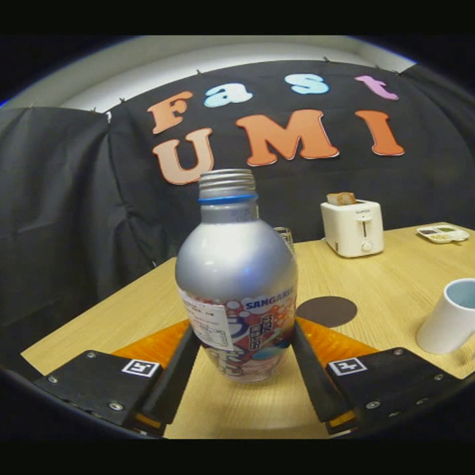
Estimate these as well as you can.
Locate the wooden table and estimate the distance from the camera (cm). (390, 277), 36 centimetres
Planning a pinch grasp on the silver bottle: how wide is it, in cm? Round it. approximately 6 centimetres
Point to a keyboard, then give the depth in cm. I'd need a view that shows the keyboard, and this one doesn't.
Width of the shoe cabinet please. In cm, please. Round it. I'd need a view that shows the shoe cabinet, and this one doesn't.
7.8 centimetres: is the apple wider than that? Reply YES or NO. The camera can't see the apple from here.
